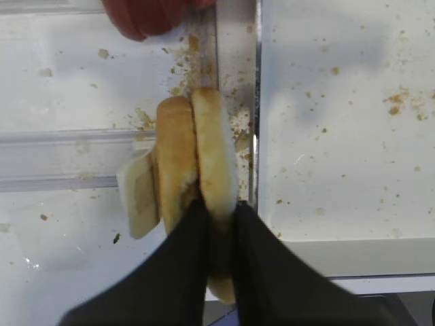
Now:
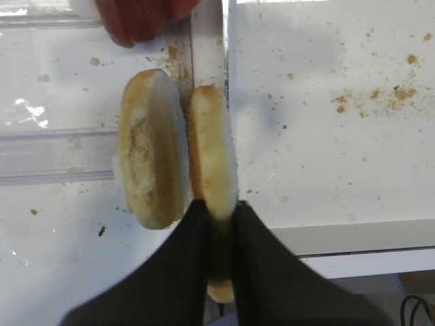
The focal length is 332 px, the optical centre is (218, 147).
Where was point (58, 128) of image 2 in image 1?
[64, 128]
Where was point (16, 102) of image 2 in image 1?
[17, 100]
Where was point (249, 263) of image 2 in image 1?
on the gripper
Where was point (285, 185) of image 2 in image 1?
[321, 195]
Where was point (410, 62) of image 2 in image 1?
out of view
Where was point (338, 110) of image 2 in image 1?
[391, 111]
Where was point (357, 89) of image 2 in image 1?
[416, 87]
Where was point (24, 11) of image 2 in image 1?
out of view
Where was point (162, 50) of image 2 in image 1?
[181, 40]
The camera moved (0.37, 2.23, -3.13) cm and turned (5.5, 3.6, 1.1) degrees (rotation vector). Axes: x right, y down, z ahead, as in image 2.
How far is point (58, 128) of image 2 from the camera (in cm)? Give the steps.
Match in image 1: (64, 128)
Lens distortion: small
Corrected for the turn = (64, 128) rotated by (-5.5, -3.6, -1.1) degrees = (38, 163)
Shift in y = 163 − 128 = 35 px
Pixels from centre = 163 − 147 = 16 px
Depth = (focal length × move down − pixels from centre × move ahead) ÷ shift = (332 × 2.23 − 16 × (-3.13)) ÷ 35 = (740.36 − (-50.08)) ÷ 35 = 790.44 ÷ 35 = 22.6 cm
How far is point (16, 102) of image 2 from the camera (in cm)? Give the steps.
Match in image 1: (17, 100)
Lens distortion: small
Corrected for the turn = (17, 100) rotated by (-5.5, -3.6, -1.1) degrees = (-11, 135)
Shift in y = 135 − 102 = 33 px
Pixels from centre = 135 − 147 = -12 px
Depth = (focal length × move down − pixels from centre × move ahead) ÷ shift = (332 × 2.23 − (-12) × (-3.13)) ÷ 33 = (740.36 − 37.56) ÷ 33 = 702.8 ÷ 33 = 21.3 cm
